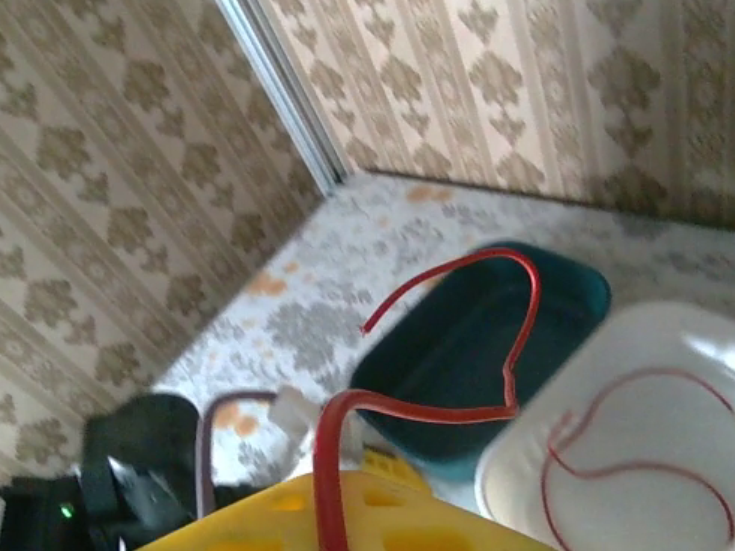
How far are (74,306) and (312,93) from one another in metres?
0.47

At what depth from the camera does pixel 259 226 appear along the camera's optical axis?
3.092 ft

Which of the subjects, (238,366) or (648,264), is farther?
(238,366)

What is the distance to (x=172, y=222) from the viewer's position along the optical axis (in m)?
0.83

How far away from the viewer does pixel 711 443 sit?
0.47 meters

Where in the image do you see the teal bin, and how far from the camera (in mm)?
[475,345], 620 mm

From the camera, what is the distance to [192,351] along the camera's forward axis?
31.43 inches

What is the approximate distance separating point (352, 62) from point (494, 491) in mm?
577

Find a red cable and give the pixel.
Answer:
(535, 289)

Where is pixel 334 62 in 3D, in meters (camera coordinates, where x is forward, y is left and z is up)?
(0.815, 0.047, 0.298)

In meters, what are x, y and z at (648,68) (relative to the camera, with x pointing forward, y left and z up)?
(0.549, -0.256, 0.189)

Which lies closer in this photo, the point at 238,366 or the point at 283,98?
the point at 238,366

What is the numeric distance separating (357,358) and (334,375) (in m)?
0.03

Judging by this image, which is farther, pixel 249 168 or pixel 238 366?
pixel 249 168

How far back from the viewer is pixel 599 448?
19.62 inches

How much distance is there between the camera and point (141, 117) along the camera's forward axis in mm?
757

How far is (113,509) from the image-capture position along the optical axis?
0.32m

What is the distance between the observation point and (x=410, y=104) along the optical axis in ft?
2.57

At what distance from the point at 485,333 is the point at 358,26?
0.41 metres
